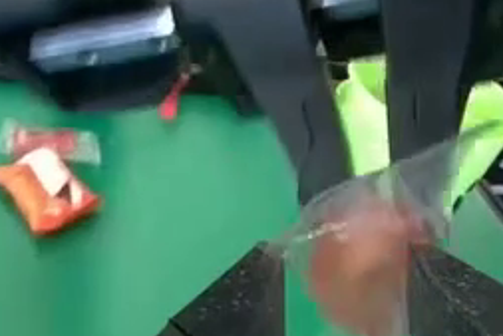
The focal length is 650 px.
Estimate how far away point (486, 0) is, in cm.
13.6
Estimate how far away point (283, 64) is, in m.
0.141
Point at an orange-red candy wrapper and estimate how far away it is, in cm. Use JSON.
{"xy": [52, 197], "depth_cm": 44.9}
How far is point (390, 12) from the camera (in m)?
0.134
